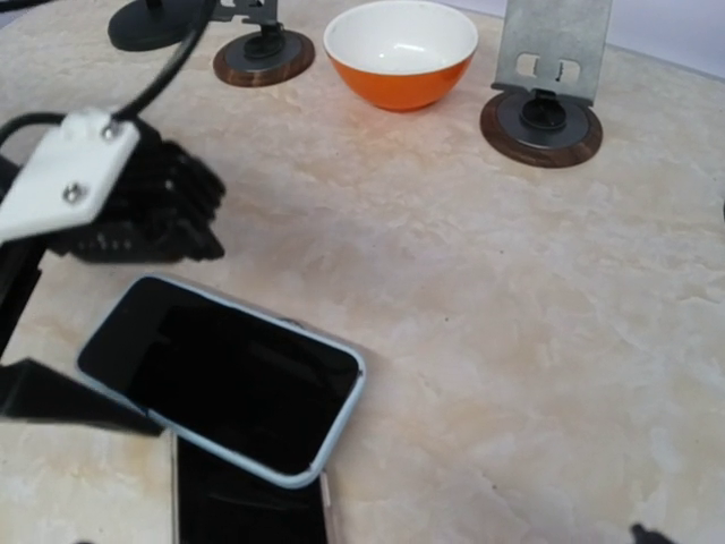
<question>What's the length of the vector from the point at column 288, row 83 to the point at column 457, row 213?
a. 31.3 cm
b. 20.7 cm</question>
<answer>b</answer>
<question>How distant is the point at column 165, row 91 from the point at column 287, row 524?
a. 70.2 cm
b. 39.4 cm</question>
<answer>b</answer>
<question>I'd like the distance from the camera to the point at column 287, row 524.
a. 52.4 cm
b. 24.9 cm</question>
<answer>b</answer>
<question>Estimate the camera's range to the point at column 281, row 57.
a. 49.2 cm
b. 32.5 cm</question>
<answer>a</answer>
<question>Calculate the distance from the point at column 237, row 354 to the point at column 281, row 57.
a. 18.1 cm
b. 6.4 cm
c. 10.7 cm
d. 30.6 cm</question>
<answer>d</answer>
